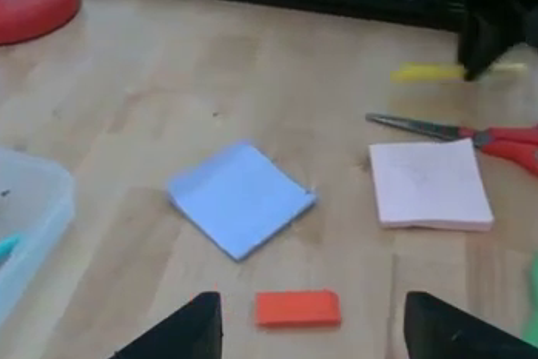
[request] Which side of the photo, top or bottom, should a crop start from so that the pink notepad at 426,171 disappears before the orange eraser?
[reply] Top.
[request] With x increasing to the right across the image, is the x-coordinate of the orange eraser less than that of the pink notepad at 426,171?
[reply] Yes.
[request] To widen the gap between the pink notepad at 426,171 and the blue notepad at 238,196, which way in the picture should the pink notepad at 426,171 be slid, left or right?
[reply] Right.
